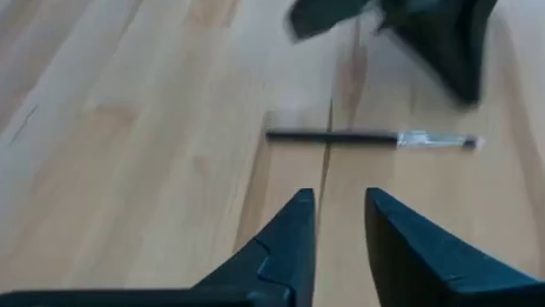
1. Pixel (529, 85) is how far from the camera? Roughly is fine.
Depth: 25 centimetres.
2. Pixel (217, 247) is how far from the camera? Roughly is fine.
Depth: 22 centimetres.
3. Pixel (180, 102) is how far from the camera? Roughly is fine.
Depth: 28 centimetres.
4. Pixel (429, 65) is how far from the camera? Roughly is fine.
Depth: 23 centimetres.
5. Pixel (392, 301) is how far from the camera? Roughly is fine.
Depth: 8 centimetres.
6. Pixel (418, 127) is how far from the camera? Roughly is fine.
Depth: 25 centimetres.
